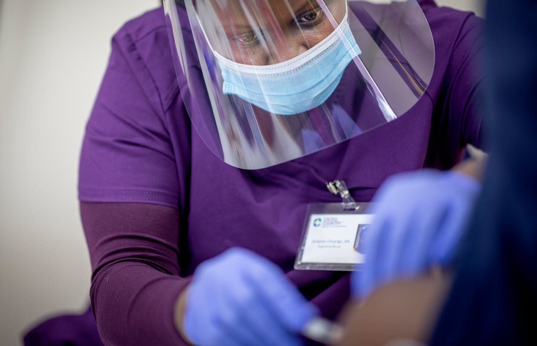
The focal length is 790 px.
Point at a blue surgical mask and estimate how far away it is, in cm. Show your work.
Position in the image: (293, 75)
Edges: (225, 93), (360, 53)
Size in the image = √((360 - 225)² + (93 - 53)²) = 141 px
Real size ≈ 14.3 cm
Distance from the camera = focal length · real size / size in the image = 790 · 14.3 / 141 = 80.1 cm
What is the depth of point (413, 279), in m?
0.530
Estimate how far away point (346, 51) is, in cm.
80.5
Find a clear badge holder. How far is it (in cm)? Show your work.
Position in the image: (334, 233)
Edges: (318, 269), (350, 196)
Size in the image = √((350 - 318)² + (269 - 196)²) = 80 px
Real size ≈ 8.6 cm
Distance from the camera = focal length · real size / size in the image = 790 · 8.6 / 80 = 84.9 cm
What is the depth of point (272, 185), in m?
0.904
